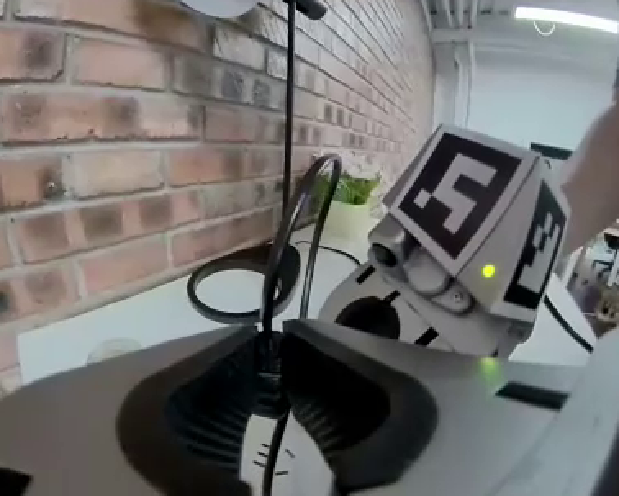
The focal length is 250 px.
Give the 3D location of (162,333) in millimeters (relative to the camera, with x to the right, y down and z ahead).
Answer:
(-153, 99, 238)

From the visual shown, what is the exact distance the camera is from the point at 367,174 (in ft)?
1.790

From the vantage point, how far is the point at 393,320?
0.492ft

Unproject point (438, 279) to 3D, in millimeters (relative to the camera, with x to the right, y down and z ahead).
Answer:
(65, 17, 124)

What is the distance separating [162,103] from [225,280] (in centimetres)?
25.6

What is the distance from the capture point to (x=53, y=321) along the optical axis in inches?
7.51

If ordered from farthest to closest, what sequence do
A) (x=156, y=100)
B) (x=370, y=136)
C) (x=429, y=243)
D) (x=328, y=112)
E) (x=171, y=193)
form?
(x=370, y=136) > (x=328, y=112) > (x=171, y=193) > (x=156, y=100) > (x=429, y=243)

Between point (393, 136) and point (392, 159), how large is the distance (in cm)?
12.5

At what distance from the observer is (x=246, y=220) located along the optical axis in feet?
1.398

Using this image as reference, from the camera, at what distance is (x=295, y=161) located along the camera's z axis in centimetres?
50.4

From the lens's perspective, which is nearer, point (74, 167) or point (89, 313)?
point (74, 167)

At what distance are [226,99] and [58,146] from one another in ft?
0.766

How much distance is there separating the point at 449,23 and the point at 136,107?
338.1 centimetres

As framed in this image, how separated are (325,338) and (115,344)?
237 millimetres

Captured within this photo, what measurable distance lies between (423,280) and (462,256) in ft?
0.107

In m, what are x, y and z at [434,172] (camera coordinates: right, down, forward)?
(0.067, -0.037, 0.122)

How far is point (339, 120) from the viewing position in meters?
0.628

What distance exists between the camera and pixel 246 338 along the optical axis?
0.323 feet

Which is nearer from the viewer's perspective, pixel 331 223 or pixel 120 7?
pixel 120 7

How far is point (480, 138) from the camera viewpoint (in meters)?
0.102

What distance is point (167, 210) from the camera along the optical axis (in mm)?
285

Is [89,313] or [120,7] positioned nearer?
[120,7]

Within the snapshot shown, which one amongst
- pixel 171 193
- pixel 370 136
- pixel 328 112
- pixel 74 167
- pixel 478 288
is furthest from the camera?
pixel 370 136
